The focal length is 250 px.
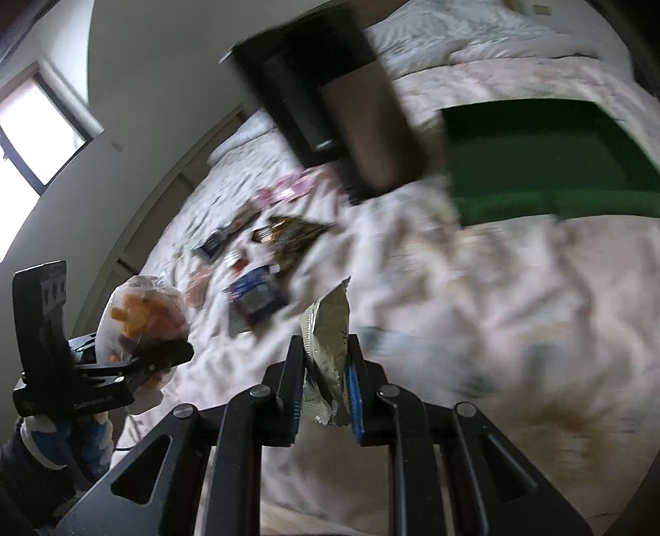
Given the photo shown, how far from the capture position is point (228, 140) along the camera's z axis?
94.2 centimetres

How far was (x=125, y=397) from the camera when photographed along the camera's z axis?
10.9 cm

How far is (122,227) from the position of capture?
1.00 metres

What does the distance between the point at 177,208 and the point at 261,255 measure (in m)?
1.31

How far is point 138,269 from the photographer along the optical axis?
3.584 ft

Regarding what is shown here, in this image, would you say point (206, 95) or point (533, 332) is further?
point (206, 95)

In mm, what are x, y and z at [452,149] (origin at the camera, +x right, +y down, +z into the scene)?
(169, -166, 269)

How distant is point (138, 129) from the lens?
1.01m

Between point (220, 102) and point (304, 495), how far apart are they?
2.24 meters

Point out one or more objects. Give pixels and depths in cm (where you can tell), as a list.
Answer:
- window (37, 132)
- floral bedspread (516, 309): 13.9 cm
- green tray (536, 165)
- small olive-green packet (328, 342): 10.7 cm

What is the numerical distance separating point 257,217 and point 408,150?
0.855ft

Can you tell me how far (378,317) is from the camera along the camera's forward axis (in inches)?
7.84

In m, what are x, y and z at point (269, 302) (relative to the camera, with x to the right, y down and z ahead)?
(-0.054, 0.026, 0.252)

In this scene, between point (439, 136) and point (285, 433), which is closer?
point (285, 433)

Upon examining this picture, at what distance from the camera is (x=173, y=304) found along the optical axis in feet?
0.54

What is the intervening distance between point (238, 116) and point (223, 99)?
0.20m

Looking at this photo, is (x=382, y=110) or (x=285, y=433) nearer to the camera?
(x=285, y=433)

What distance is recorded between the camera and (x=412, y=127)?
0.847 ft
